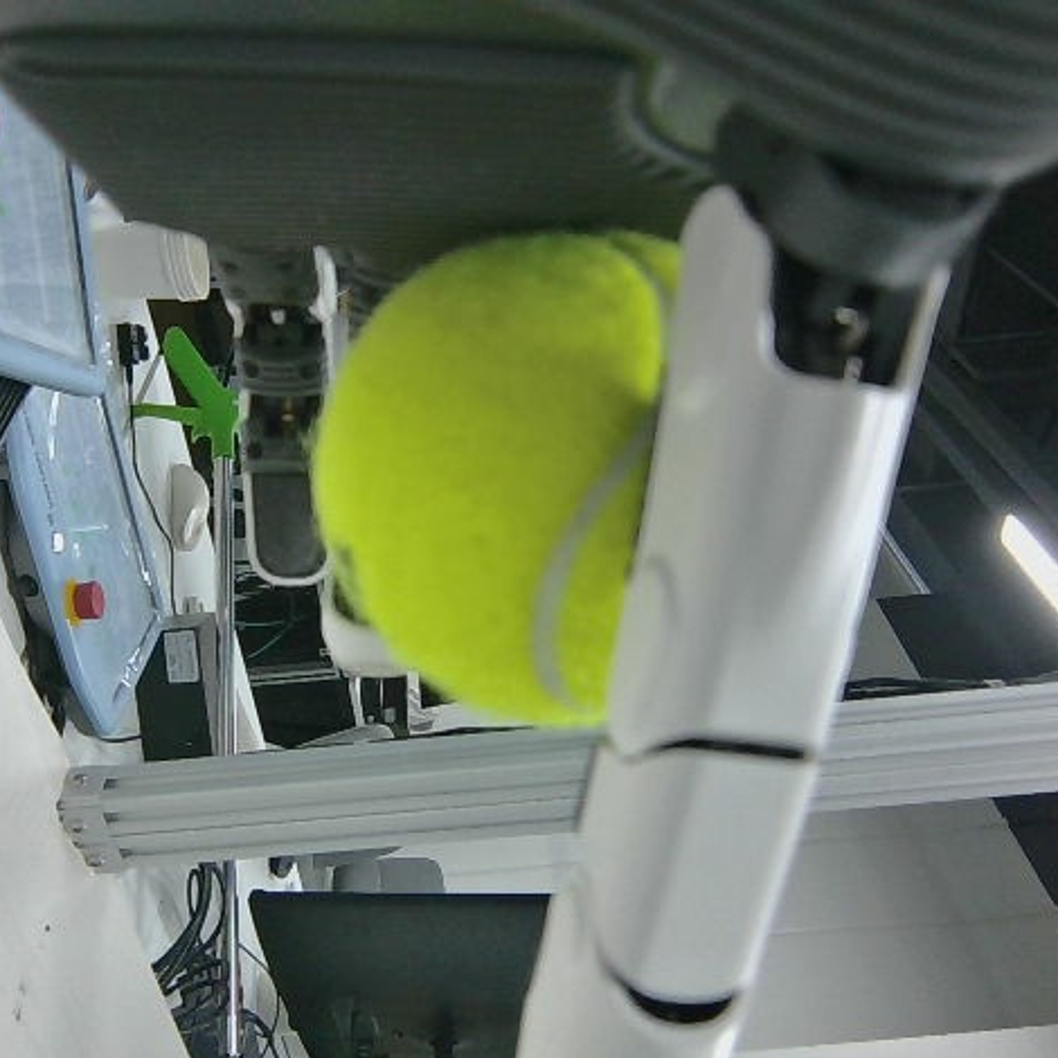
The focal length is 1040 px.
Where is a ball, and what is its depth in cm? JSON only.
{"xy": [500, 471], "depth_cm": 9.9}
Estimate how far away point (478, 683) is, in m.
0.111
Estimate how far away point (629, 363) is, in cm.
9.6
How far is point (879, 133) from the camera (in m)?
0.063
